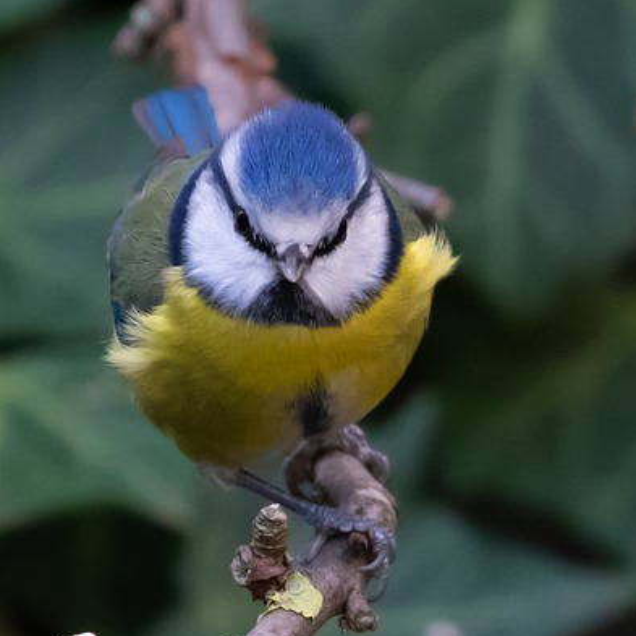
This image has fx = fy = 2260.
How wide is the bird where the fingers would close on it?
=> About 4.3 cm
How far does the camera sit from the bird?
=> About 27.8 cm
